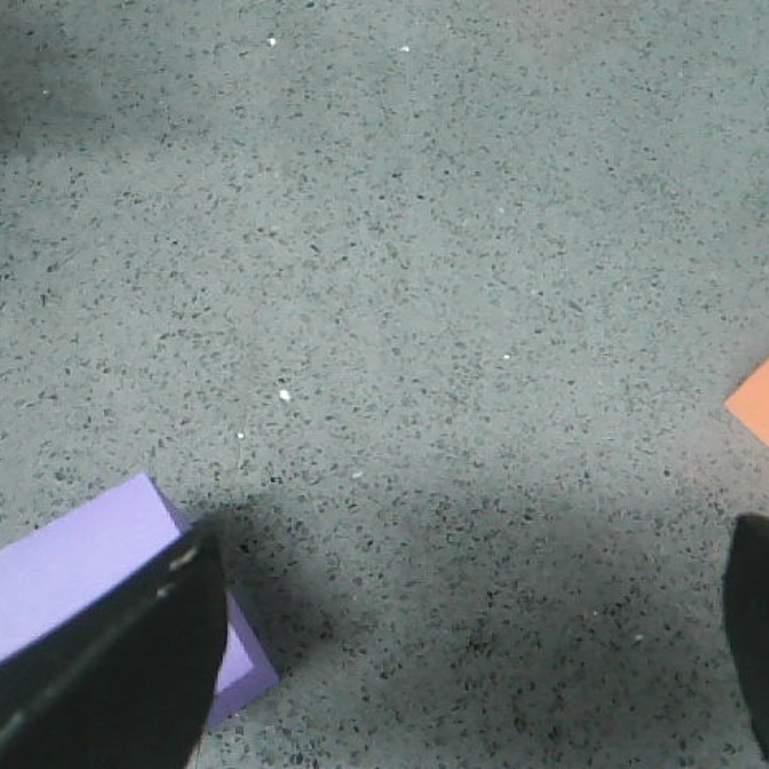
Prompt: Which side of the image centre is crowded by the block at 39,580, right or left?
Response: Left.

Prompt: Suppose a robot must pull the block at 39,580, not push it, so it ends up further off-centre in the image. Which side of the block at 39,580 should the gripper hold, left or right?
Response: Left.

